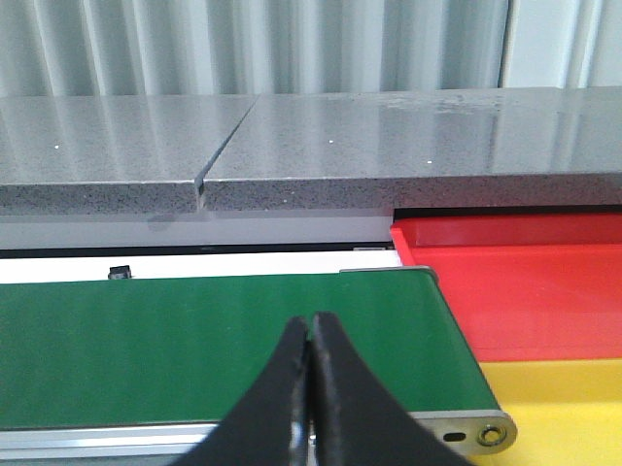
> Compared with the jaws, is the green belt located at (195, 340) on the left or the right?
Left, I think.
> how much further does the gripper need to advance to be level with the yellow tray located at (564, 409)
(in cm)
The yellow tray located at (564, 409) is 17.3 cm ahead.
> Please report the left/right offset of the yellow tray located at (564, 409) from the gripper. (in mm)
Probably 174 mm right.
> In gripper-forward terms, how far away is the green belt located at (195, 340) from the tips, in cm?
Close to 16.9 cm.
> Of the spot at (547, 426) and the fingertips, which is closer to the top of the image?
The fingertips are closer to the top edge than the spot at (547, 426).
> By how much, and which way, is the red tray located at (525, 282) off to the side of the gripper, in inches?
It comes to 8.5 in right.
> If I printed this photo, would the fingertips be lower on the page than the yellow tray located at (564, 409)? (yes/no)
No.
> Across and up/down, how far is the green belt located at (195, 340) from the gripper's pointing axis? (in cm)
To line the gripper up with the green belt located at (195, 340) in its own frame, it should move 7.8 cm left and 11.2 cm down.
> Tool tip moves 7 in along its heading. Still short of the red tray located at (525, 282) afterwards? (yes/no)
Yes.
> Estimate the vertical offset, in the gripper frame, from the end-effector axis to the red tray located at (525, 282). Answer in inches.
The up/down offset of the red tray located at (525, 282) from the tool axis, in the end effector's frame, is 6.3 in down.
